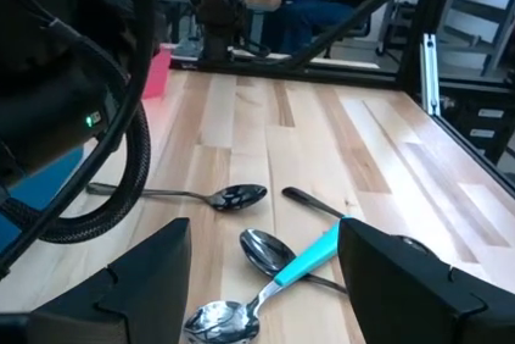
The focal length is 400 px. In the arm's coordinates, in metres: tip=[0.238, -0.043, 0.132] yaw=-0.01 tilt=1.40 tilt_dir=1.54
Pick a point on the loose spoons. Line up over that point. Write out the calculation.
Loose spoons: pixel (264, 294)
Spot straight below the gripper: below the picture
Gap right in the picture ≈ 0.029 m
Gap up in the picture ≈ 0.106 m
Picture right, in the arm's axes = (cos(yaw), sin(yaw)) = (cos(-0.01), sin(-0.01)) = (1.000, -0.010)
Picture up, in the arm's axes = (-sin(yaw), cos(yaw)) = (0.010, 1.000)
Move = gap right × picture right + gap up × picture up = 0.029 × (1.000, -0.010) + 0.106 × (0.010, 1.000) = (0.030, 0.106) m
Goal = tip + move = (0.238, -0.043) + (0.030, 0.106) = (0.268, 0.063) m
Distance to move = √(0.030² + 0.106²) = 0.110 m
Lined up to begin with (within 0.02 m)? 0.110 ≥ 0.02, so no
